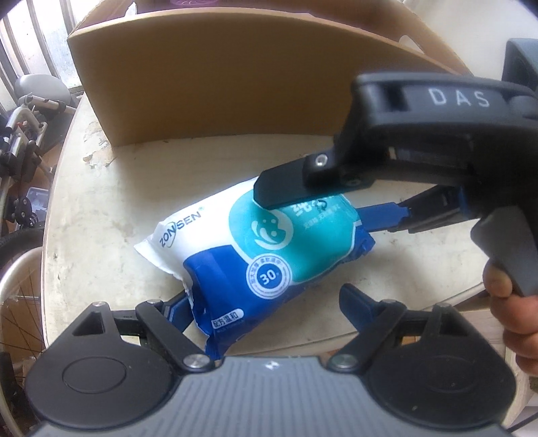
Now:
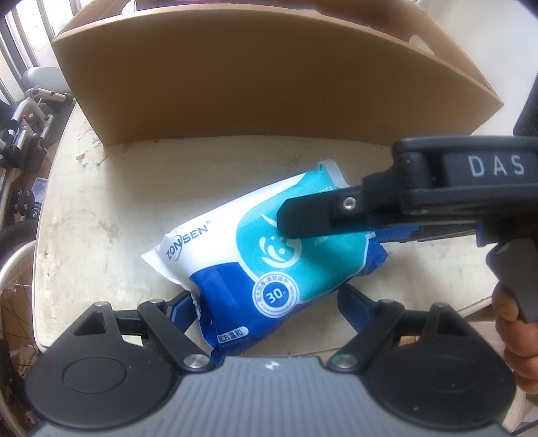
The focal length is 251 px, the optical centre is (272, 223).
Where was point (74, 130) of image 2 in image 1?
[80, 131]
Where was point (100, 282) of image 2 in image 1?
[116, 282]
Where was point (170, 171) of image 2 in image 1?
[183, 170]
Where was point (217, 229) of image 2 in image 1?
moved
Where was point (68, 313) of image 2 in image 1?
hidden
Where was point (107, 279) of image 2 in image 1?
[124, 278]
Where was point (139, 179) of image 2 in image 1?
[152, 178]
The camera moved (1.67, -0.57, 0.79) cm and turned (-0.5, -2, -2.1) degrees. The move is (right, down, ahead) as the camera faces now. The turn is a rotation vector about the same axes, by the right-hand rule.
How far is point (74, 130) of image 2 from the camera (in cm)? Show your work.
Match in image 1: (80, 131)
Lens distortion: too large to triangulate
Depth by eye ≈ 17.6 cm
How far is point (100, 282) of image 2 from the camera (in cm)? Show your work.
Match in image 1: (116, 282)
Lens distortion: too large to triangulate
Depth by eye ≈ 14.2 cm
